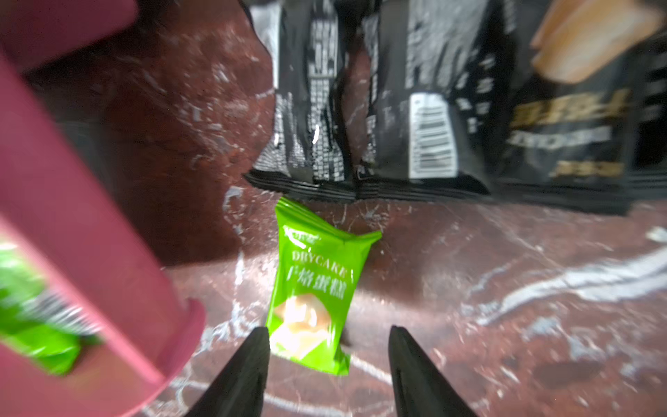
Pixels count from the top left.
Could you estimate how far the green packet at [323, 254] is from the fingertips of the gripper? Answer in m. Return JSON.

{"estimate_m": 0.032}

